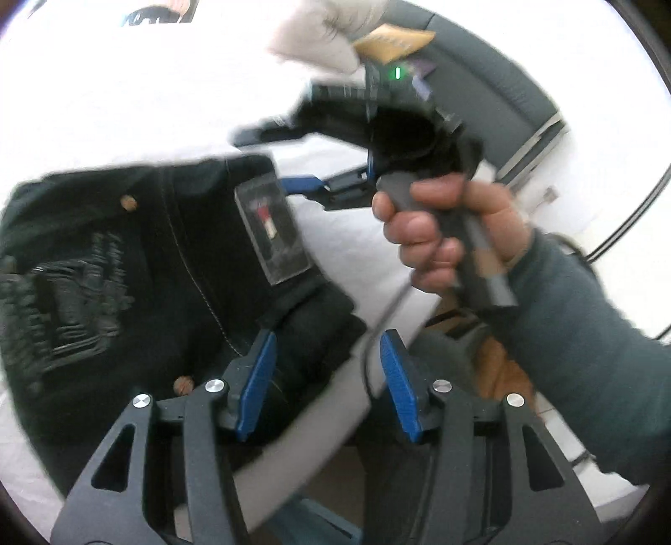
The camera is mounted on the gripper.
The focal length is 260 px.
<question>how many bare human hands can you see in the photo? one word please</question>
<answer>one</answer>
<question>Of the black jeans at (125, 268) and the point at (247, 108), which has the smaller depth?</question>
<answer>black jeans at (125, 268)</answer>
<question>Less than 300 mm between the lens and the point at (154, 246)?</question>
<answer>Yes</answer>
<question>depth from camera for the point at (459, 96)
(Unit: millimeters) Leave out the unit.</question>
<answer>997</answer>
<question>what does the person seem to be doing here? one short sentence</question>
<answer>they seem to be using hand-held grippers to handle a folded black garment on a white surface.</answer>
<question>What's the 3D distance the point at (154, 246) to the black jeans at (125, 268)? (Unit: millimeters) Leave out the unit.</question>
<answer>26</answer>
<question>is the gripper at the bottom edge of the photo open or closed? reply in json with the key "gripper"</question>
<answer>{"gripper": "open"}</answer>
